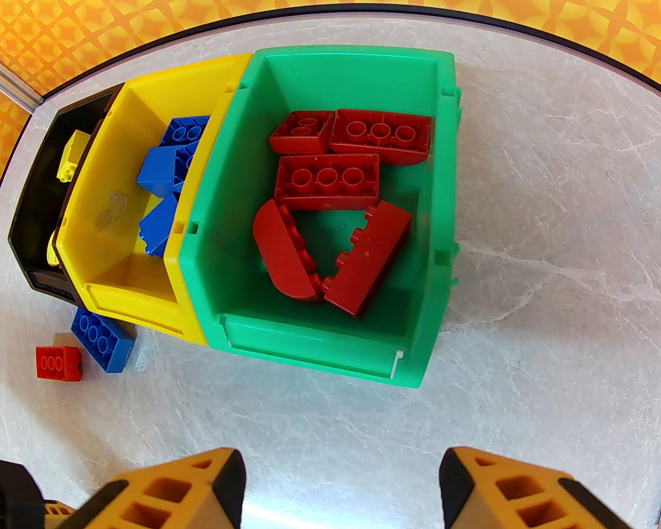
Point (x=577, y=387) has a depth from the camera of 17.6 centimeters.
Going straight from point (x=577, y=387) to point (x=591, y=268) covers 8.2 centimeters.
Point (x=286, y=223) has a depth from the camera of 19.7 centimeters.
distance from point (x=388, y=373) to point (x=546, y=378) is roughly 10.9 centimeters
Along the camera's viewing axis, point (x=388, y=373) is 16.9 centimeters out.
